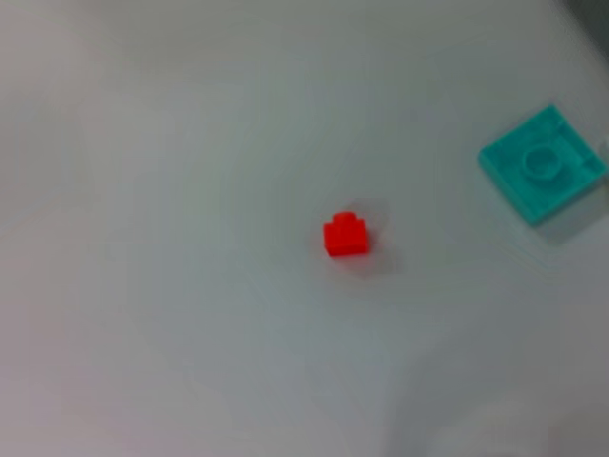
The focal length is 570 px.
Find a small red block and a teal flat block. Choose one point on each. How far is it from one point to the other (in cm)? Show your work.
Small red block: pixel (344, 235), depth ≈ 21.5 cm
Teal flat block: pixel (542, 165), depth ≈ 21.5 cm
Gap in the image plane ≈ 7.8 cm
Depth gap = 21.5 - 21.5 = 0.0 cm
Distance = √(gap in the image plane² + depth gap²) = √(7.8² + 0.0²) = 7.8 cm
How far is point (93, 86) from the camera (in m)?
0.26
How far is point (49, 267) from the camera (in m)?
0.24
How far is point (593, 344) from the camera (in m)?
0.20
